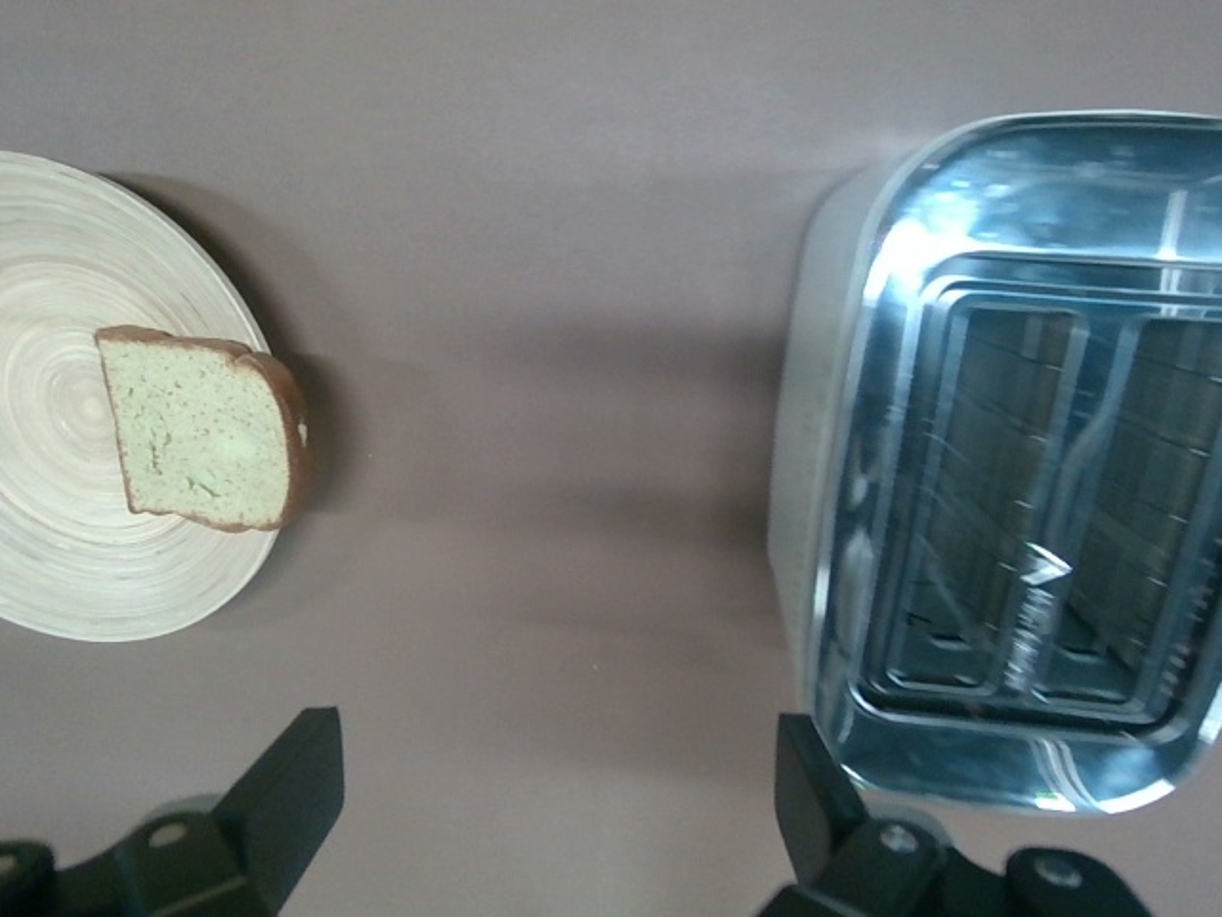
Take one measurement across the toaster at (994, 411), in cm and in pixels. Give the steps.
Actual size ≈ 24.5 cm
Opposite edges: (994, 119), (994, 805)
Size in pixels = 805 - 119 = 686 px
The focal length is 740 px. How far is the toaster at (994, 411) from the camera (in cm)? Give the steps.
Distance from the camera = focal length × actual size / size in pixels = 740 × 24.5 / 686 = 26.4 cm
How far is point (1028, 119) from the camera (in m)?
0.222
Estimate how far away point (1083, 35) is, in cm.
36.2
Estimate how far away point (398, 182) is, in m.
0.419
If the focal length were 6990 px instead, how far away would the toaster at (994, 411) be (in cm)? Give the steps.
Distance from the camera = focal length × actual size / size in pixels = 6990 × 24.5 / 686 = 249.6 cm
